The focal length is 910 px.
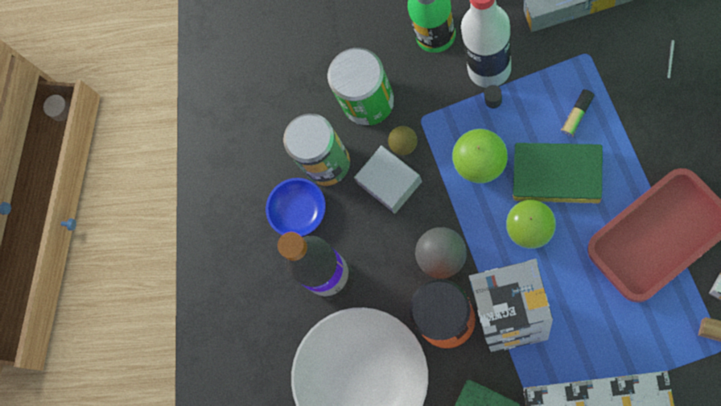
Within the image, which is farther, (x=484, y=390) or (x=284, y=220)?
(x=284, y=220)

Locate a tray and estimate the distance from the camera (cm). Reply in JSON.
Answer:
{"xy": [657, 235], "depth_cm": 118.3}

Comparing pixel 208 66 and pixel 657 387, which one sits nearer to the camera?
pixel 657 387

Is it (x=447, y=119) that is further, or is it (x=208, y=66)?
(x=208, y=66)

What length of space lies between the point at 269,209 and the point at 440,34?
336 mm

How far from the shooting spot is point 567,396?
1.089m

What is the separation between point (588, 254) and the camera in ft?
3.908

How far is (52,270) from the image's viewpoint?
6.485 feet

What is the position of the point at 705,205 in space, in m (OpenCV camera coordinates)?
(0.446, 0.003, 1.182)

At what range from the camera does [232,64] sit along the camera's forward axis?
1.353 m

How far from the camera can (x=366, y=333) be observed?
121.0 centimetres

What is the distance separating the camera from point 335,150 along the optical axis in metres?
1.188

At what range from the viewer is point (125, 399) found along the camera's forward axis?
194.2 cm

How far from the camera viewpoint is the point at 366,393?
119.9cm

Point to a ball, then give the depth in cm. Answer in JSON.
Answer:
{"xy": [402, 140], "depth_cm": 123.8}

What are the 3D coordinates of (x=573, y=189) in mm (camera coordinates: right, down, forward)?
(278, -17, 1192)

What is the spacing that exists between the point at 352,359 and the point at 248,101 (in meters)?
0.405

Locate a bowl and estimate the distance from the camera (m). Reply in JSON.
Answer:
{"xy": [360, 362], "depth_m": 1.210}

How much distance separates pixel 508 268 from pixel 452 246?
18.9 cm

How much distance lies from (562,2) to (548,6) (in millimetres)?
20

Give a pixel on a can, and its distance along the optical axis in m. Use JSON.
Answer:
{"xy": [361, 86], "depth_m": 1.190}
